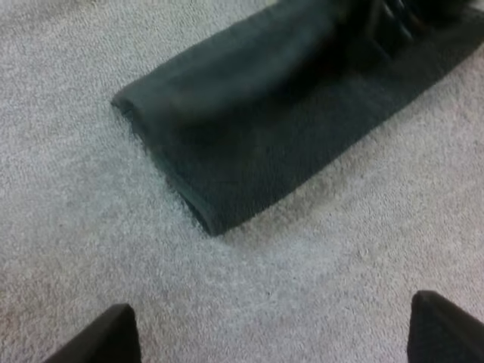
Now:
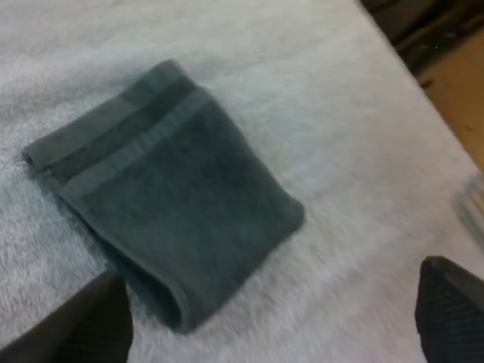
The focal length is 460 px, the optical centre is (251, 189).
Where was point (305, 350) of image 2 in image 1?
[474, 144]
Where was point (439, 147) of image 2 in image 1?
out of view
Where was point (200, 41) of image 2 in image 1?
out of view
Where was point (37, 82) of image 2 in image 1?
out of view
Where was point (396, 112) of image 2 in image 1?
out of view
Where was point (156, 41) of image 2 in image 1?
out of view
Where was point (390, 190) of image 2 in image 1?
out of view
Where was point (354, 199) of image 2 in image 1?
out of view
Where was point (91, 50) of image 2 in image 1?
out of view
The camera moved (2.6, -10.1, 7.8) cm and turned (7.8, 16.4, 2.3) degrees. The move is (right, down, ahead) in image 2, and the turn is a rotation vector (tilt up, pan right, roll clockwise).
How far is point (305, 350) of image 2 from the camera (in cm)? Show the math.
Match in image 1: (474, 144)
Lens distortion: small
Without the rotation = (474, 144) rotated by (-7.8, -16.4, -2.3) degrees = (326, 203)
Shift in y = 203 - 350 = -147 px
Pixels from centre = 203 - 189 = 14 px
Depth = (focal length × move down - pixels from centre × move ahead) / shift = (460 × (-10.1) - 14 × 7.8) / (-147) = (-4646 - 109.2) / (-147) = -4755.2 / (-147) = 32.3 cm
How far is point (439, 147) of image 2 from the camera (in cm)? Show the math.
Match in image 1: out of view, so can't triangulate
Depth by eye ≈ 48.9 cm
